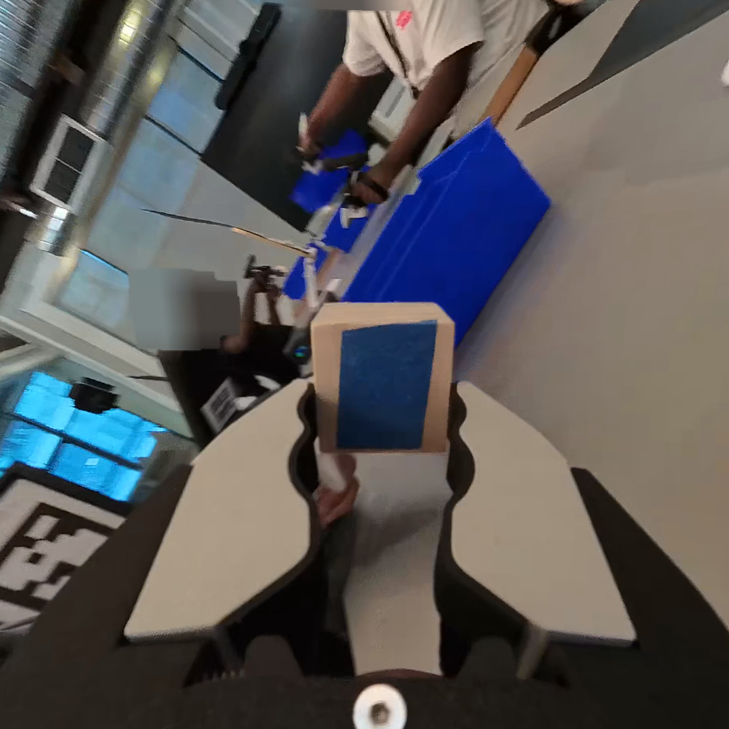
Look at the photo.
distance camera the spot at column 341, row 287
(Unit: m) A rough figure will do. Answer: 1.3 m
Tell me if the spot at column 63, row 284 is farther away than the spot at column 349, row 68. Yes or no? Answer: Yes
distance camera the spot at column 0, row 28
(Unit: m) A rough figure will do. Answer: 2.7 m
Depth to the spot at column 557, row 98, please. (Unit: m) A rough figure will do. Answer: 0.6 m
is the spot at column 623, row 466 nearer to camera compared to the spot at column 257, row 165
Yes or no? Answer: Yes
